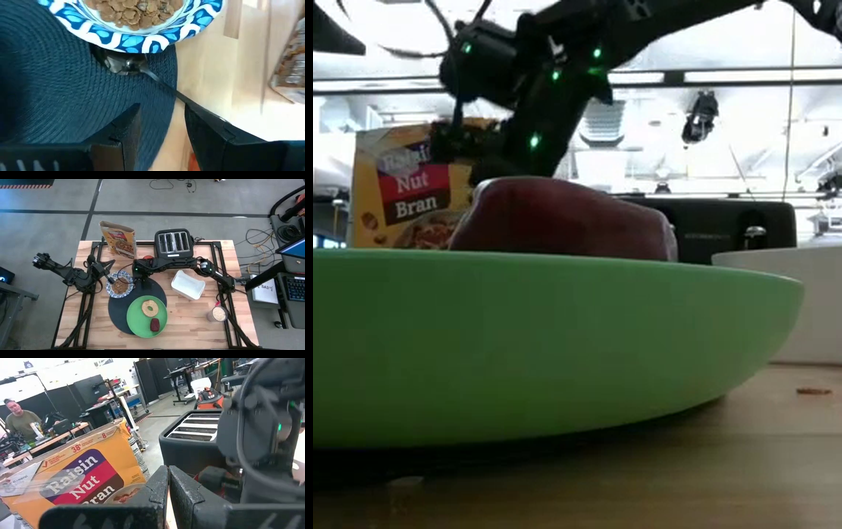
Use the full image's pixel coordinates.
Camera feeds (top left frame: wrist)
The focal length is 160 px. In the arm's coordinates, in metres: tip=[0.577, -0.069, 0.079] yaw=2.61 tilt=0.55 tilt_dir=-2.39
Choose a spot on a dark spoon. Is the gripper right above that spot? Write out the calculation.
Dark spoon: pixel (125, 65)
Spot straight below the gripper: (150, 110)
Offset right in the image ≈ -0.030 m
Offset up in the image ≈ 0.049 m
Image right, in the arm's axes = (cos(yaw), sin(yaw)) = (cos(2.61), sin(2.61)) = (-0.862, 0.507)
Image up, in the arm's axes = (-sin(yaw), cos(yaw)) = (-0.507, -0.862)
Move = offset right × image right + offset up × image up = -0.030 × (-0.862, 0.507) + 0.049 × (-0.507, -0.862) = (0.001, -0.057) m
Goal = tip + move = (0.577, -0.069) + (0.001, -0.057) = (0.578, -0.126) m
Length of the move = √(0.001² + (-0.057)²) = 0.057 m
Lined up (within 0.02 m)? 0.057 ≥ 0.02, so no
